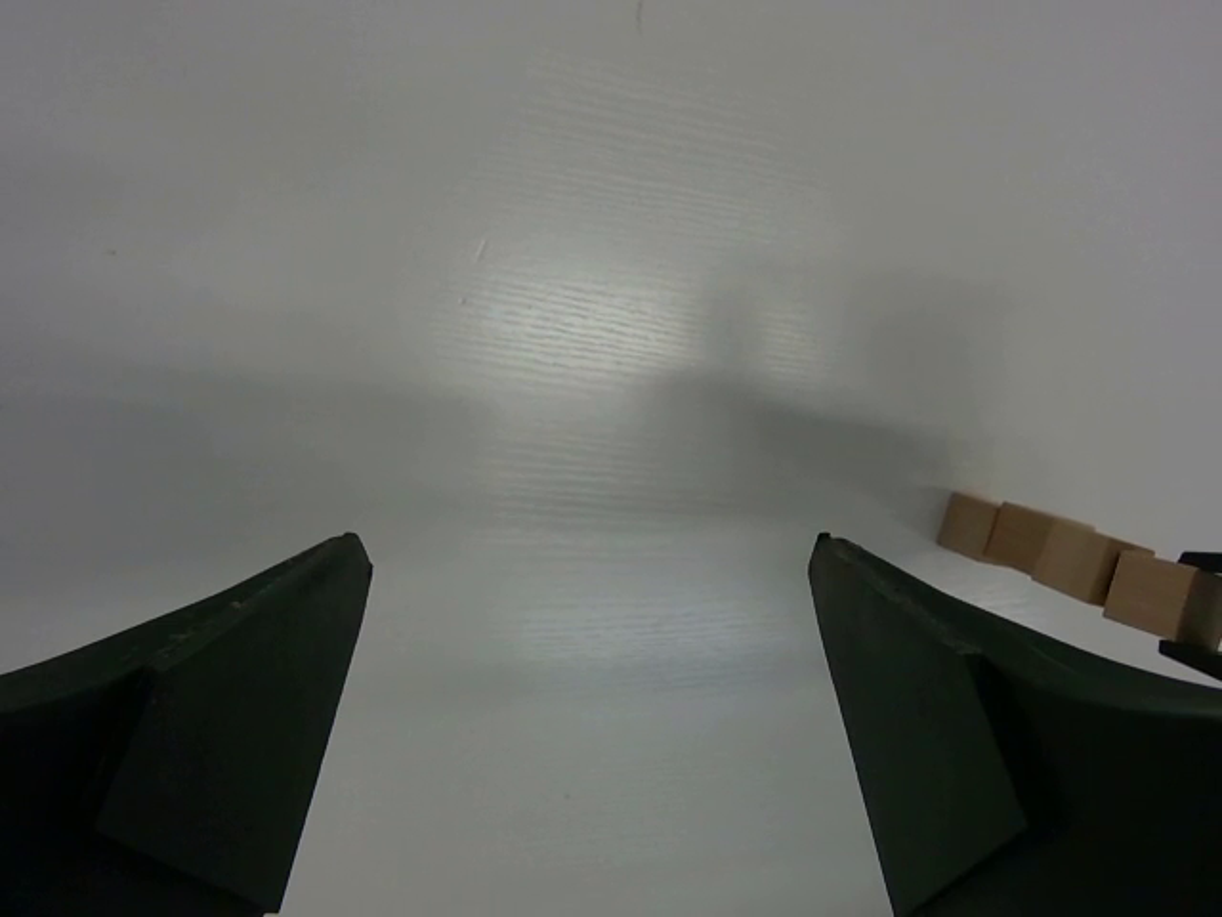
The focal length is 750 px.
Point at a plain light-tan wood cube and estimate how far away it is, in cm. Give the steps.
Pixel: (1169, 600)
Edge pixels: (1159, 637), (1179, 565)
Span in the image = √((1179 - 1159)² + (637 - 565)²) = 75 px
Real span ≈ 2.9 cm
Depth = focal length · real span / span in the image = 750 · 2.9 / 75 = 29.0 cm
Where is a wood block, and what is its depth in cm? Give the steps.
Pixel: (1079, 558)
Edge pixels: (1080, 598), (1103, 533)
Span in the image = √((1103 - 1080)² + (598 - 533)²) = 69 px
Real span ≈ 2.9 cm
Depth = focal length · real span / span in the image = 750 · 2.9 / 69 = 31.5 cm
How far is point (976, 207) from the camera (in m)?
0.361
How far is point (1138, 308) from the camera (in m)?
0.411
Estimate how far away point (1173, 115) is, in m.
0.391
